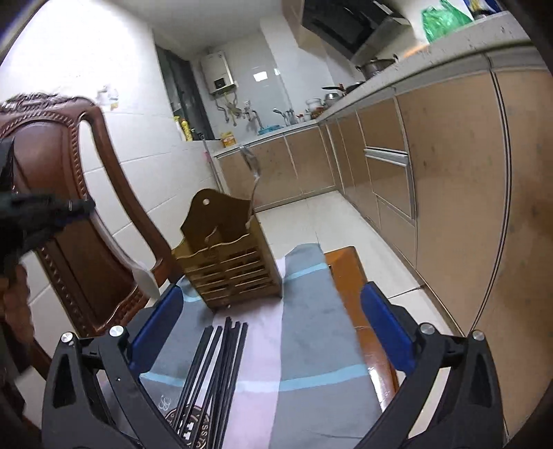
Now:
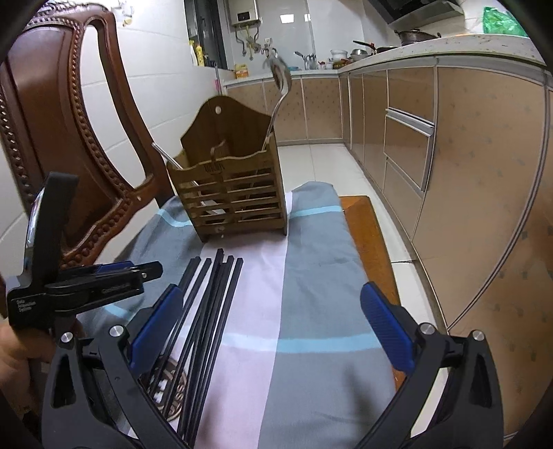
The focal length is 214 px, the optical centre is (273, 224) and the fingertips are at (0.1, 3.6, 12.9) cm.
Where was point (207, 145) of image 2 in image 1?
[203, 233]
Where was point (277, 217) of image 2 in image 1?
[270, 285]
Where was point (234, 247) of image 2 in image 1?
[239, 314]
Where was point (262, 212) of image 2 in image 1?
[257, 282]
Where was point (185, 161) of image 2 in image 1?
[187, 248]
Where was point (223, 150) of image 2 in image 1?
[215, 237]
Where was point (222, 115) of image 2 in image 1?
[210, 206]
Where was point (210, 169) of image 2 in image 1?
[208, 254]
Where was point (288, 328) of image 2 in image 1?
[287, 372]
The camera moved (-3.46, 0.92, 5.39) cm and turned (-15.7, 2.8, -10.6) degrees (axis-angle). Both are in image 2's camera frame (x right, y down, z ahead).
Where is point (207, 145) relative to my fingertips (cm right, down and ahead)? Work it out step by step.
Match in image 1: (203, 233)
Lens distortion: too large to triangulate
Depth by eye ≈ 29.2 cm
Right of the camera ≈ -9.7 cm
Down from the camera ≈ -11.8 cm
Offset = (right, down, depth) - fingertips = (-9.7, -11.8, 29.2) - (0.1, 3.6, 12.9) = (-9.8, -15.4, 16.3) cm
Would the fingertips close on that exact spot? no
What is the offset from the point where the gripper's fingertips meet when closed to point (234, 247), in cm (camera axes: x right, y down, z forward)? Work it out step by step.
Match in image 1: (239, 314)
Lens distortion: too large to triangulate
Depth by eye ≈ 30.3 cm
Right of the camera = (x - centre x) · depth / focal length = (234 - 273) · 30.3 / 214 = -5.5 cm
Down from the camera = (y - centre y) · depth / focal length = (247 - 224) · 30.3 / 214 = 3.3 cm
Offset = (right, down, depth) - fingertips = (-5.5, 3.3, 30.3) - (0.1, 3.6, 12.9) = (-5.6, -0.3, 17.4) cm
Would the fingertips close on that exact spot? no
